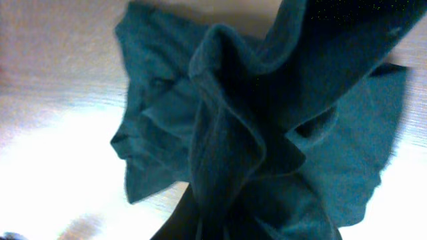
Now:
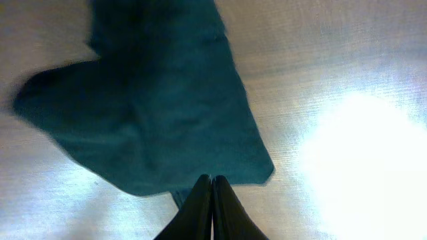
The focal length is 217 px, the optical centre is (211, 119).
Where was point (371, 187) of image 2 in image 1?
out of view
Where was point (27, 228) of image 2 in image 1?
[76, 199]
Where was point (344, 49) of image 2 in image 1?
out of view
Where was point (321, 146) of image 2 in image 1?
[392, 224]
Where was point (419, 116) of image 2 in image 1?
out of view
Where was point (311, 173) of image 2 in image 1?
out of view
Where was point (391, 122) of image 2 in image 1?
out of view
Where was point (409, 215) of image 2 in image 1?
out of view
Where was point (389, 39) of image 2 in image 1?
out of view
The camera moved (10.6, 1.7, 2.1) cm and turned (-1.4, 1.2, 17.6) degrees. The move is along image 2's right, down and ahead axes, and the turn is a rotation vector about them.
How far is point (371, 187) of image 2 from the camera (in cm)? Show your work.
Match in image 1: out of view, so can't triangulate
Estimated depth ≈ 22.9 cm
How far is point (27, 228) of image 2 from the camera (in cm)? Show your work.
Match in image 1: (76, 199)
Lens distortion: small
Corrected for the turn = (76, 199) rotated by (1.4, -1.2, -17.6) degrees = (101, 232)
Disparity in x = 101 − 27 = 74 px
Pixels from centre = 101 − 211 = -110 px
Depth = (focal length × move right − pixels from centre × move ahead) / disparity = (217 × 10.6 − (-110) × 2.1) / 74 = (2300.2 − (-231)) / 74 = 2531.2 / 74 = 34.2 cm
